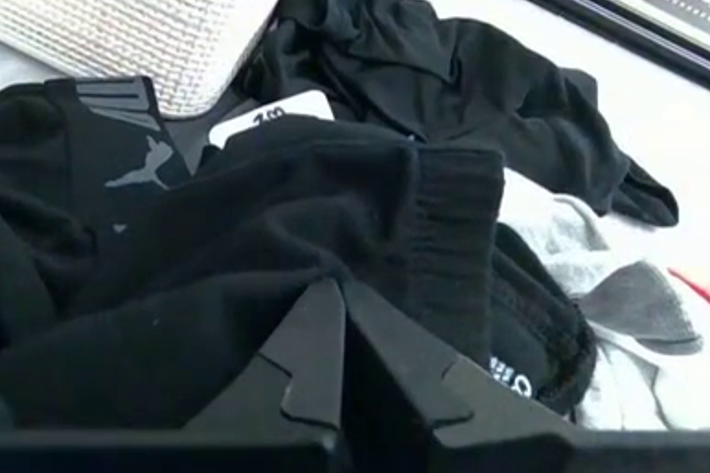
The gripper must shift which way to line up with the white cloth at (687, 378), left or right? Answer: right
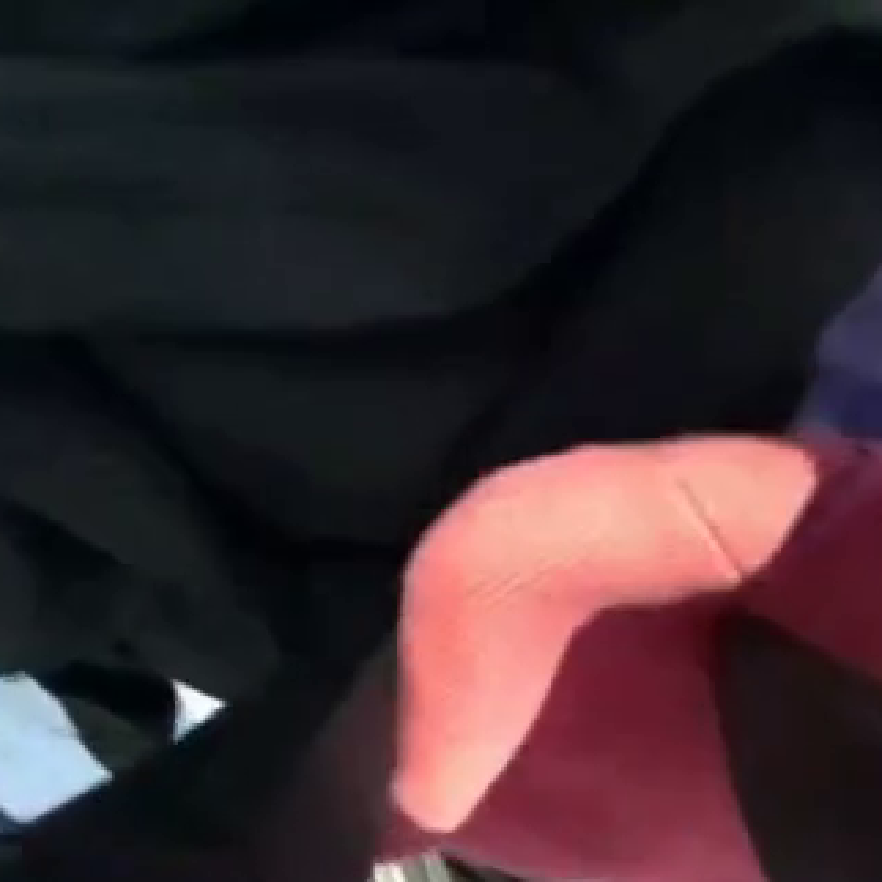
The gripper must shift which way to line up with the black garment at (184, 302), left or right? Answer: left
